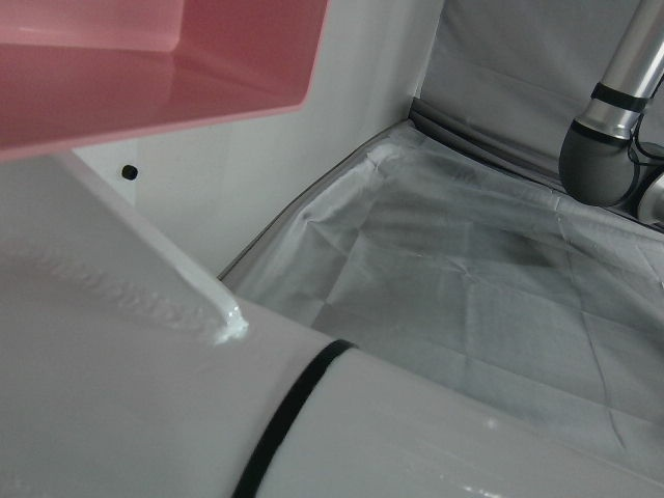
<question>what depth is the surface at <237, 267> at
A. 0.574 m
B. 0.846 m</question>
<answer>A. 0.574 m</answer>
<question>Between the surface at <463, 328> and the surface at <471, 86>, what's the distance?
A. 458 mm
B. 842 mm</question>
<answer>B. 842 mm</answer>
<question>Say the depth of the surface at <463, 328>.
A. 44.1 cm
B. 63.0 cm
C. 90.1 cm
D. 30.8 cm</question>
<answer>B. 63.0 cm</answer>
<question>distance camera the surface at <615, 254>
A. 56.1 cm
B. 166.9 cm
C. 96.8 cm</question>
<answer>C. 96.8 cm</answer>
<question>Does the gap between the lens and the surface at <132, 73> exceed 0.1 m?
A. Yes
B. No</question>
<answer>A. Yes</answer>
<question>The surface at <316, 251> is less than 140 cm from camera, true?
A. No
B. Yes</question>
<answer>B. Yes</answer>
